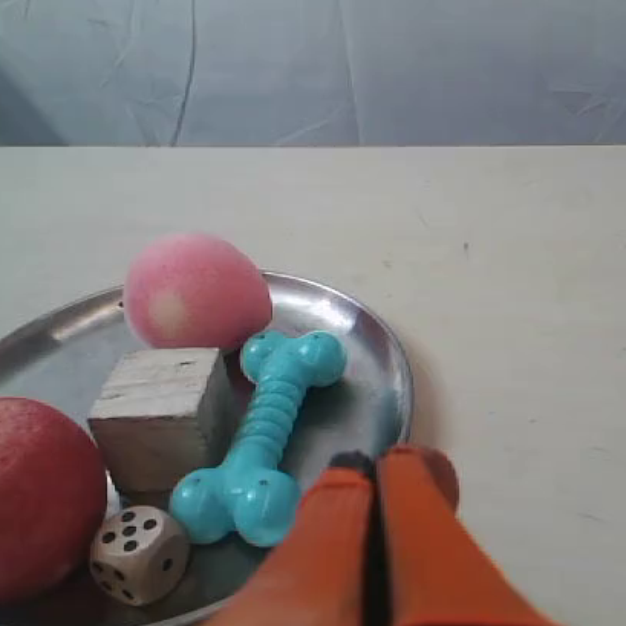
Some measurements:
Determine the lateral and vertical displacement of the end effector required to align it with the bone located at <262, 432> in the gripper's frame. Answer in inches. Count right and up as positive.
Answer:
[-2.0, -4.1]
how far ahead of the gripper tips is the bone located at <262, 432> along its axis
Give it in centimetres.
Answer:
20.8
